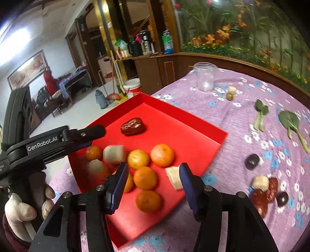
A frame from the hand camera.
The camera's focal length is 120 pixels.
Across, is the dark red date at (133,126) bigger than 2 cm? (Y/N) Answer: Y.
Along the viewing direction, how far away is the dark red date at (133,126), in centimetres? Answer: 23.0 cm.
What is the longest measurement of the dark red date at (133,126), in centimetres? Answer: 4.8 cm.
